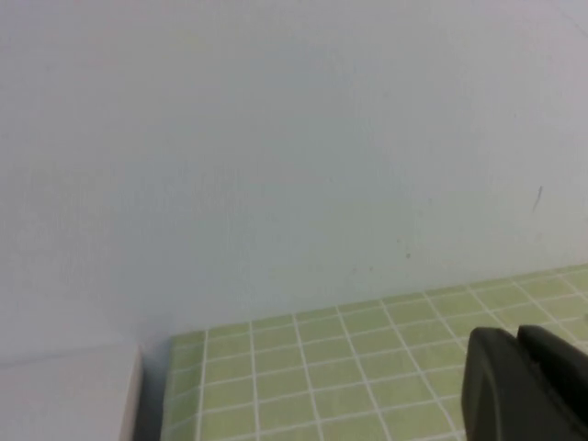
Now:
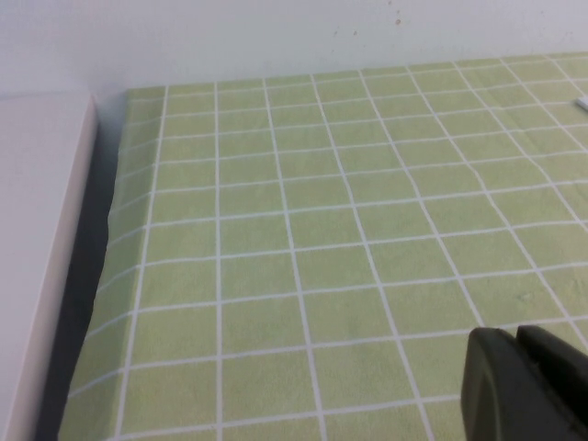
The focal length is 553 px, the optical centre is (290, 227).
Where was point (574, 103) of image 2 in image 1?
[586, 317]
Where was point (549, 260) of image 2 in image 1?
out of view
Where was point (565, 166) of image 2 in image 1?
out of view
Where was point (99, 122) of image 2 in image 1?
[145, 367]
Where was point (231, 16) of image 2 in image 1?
[261, 265]
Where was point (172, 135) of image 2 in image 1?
[212, 379]
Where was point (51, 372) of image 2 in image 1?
out of view
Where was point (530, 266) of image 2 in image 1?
out of view
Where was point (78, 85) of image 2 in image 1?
[127, 336]
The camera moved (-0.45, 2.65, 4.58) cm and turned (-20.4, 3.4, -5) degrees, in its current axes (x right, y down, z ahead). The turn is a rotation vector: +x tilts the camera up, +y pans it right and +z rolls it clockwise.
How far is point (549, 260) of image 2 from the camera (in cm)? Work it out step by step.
In image 1: out of view, so can't triangulate
Depth by eye ≈ 35.5 cm
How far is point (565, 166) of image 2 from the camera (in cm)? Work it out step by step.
In image 1: out of view, so can't triangulate
Depth by eye ≈ 43.0 cm
